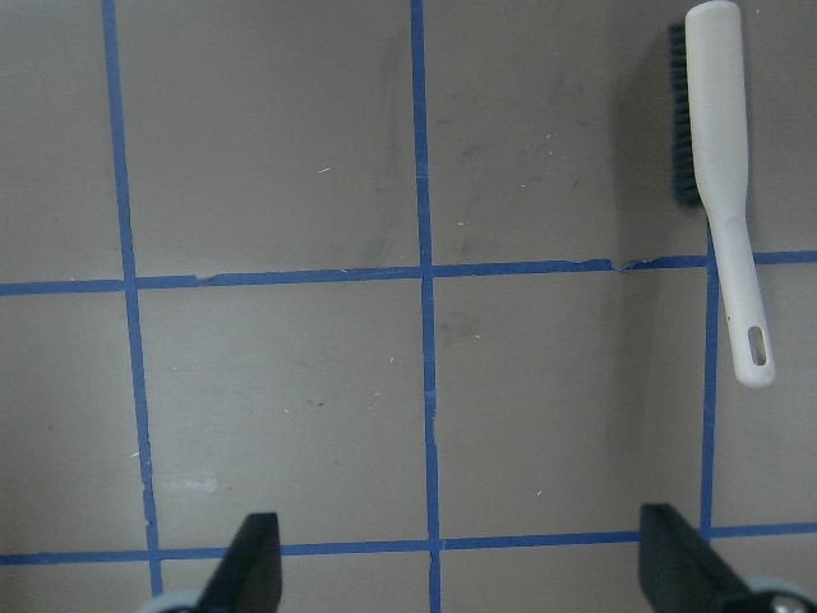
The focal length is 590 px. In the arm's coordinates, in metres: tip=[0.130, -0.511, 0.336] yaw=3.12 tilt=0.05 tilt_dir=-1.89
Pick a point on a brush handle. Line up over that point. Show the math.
Brush handle: at (753, 358)
Going straight down, the gripper lands at: (423, 356)
Offset right in the picture ≈ 0.231 m
Offset up in the picture ≈ 0.004 m
Picture right, in the arm's axes = (cos(yaw), sin(yaw)) = (cos(3.12), sin(3.12)) = (-1.000, 0.022)
Picture up, in the arm's axes = (-sin(yaw), cos(yaw)) = (-0.022, -1.000)
Move = offset right * picture right + offset up * picture up = 0.231 * (-1.000, 0.022) + 0.004 * (-0.022, -1.000) = (-0.231, 0.001) m
Target = tip + move = (0.130, -0.511) + (-0.231, 0.001) = (-0.101, -0.510) m
Length of the move = sqrt((-0.231)^2 + 0.001^2) = 0.231 m
Lined up to begin with (within 0.02 m)? 0.231 >= 0.02, so no
